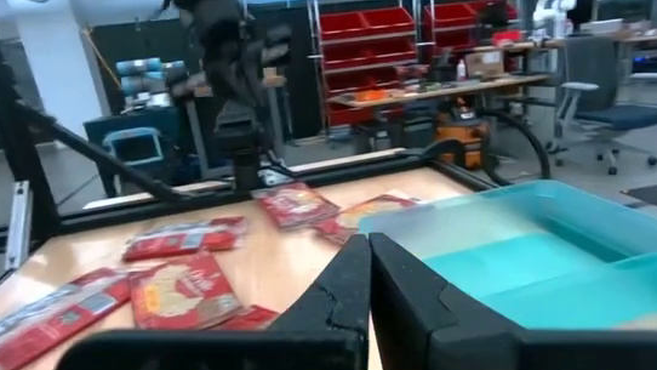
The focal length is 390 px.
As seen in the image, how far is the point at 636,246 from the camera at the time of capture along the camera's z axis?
1.212 feet

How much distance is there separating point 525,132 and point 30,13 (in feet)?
16.638

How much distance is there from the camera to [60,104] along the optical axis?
4307mm

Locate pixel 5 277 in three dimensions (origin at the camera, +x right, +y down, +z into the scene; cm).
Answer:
(-45.5, 13.0, 54.5)

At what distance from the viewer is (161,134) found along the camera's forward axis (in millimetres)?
2648

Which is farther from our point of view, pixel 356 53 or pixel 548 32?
pixel 356 53

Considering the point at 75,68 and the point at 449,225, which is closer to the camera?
the point at 449,225

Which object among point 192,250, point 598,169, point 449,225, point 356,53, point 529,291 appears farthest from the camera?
point 356,53

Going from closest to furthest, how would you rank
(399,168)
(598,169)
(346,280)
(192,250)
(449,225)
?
1. (346,280)
2. (449,225)
3. (192,250)
4. (399,168)
5. (598,169)

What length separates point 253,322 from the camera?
369 millimetres

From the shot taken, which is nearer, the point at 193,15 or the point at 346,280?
the point at 346,280

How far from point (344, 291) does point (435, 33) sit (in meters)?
4.277

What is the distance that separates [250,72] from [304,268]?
262 mm

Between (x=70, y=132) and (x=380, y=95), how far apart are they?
2808 millimetres

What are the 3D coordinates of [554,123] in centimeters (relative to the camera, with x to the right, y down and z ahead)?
(192.3, -52.5, 330.9)

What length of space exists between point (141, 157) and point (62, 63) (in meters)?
2.634

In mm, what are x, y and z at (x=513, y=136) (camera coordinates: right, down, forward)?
(1695, -444, 3576)

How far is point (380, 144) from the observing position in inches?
118.87

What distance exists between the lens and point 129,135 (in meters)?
2.474

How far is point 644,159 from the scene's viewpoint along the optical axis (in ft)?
9.978

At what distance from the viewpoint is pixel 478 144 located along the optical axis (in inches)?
123.73

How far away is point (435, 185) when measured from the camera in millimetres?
701

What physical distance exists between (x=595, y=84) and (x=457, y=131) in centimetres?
110.6
